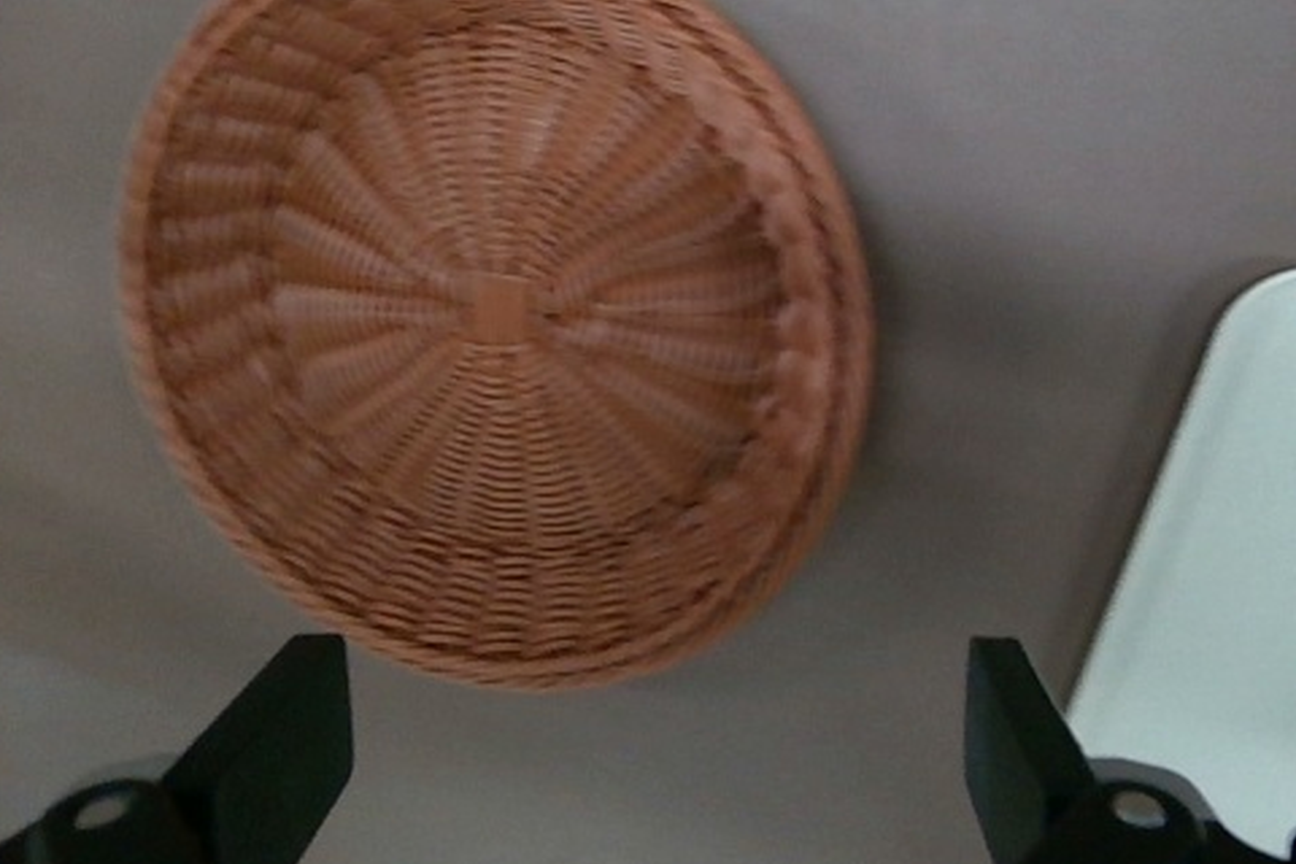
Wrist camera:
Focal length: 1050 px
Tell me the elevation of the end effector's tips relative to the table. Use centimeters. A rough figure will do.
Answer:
around 26 centimeters
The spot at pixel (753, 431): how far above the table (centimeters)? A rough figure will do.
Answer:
around 2 centimeters
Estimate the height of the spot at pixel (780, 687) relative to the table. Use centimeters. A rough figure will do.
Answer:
around 0 centimeters
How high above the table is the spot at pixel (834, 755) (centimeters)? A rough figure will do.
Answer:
around 0 centimeters
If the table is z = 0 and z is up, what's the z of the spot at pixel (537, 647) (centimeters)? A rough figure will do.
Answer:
around 4 centimeters
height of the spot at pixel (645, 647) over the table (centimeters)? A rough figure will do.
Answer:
around 6 centimeters
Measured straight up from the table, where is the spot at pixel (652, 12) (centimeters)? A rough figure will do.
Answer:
around 6 centimeters
